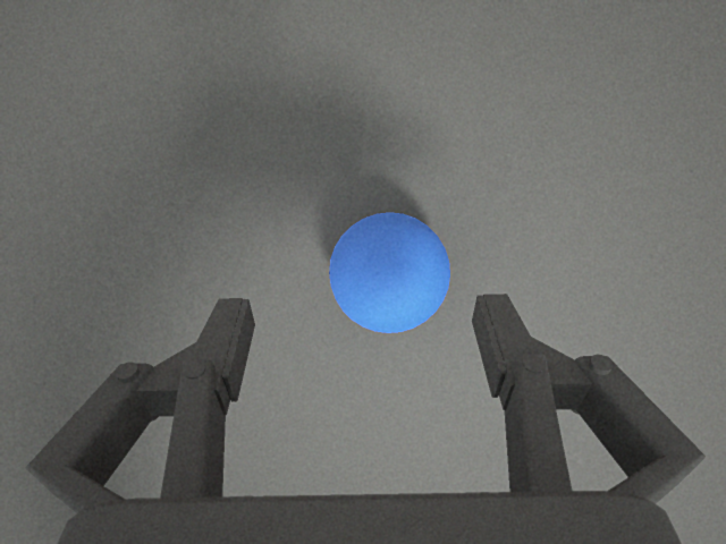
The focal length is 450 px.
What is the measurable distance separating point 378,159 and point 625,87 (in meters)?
0.123

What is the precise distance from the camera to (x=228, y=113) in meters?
0.235

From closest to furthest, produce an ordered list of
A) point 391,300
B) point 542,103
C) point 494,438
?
point 391,300 < point 542,103 < point 494,438

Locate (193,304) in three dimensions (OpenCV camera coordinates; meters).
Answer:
(-0.097, 0.018, 0.254)

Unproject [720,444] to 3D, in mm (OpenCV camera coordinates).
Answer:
(191, 92, 238)

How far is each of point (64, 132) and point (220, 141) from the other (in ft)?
0.293

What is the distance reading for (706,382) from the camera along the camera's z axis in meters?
0.233

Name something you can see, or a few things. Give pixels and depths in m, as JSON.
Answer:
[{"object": "ball", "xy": [389, 272], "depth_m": 0.183}]

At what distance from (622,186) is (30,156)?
0.317 meters

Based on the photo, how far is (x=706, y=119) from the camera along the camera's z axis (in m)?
0.214

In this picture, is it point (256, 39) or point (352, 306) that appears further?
point (256, 39)

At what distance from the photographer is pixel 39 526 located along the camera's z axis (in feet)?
0.950

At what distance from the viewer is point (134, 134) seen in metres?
0.242

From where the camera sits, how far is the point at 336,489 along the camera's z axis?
264mm

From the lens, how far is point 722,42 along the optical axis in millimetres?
208

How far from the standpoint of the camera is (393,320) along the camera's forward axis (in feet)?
0.630

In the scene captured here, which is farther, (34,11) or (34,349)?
(34,349)

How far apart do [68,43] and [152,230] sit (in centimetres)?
10.7
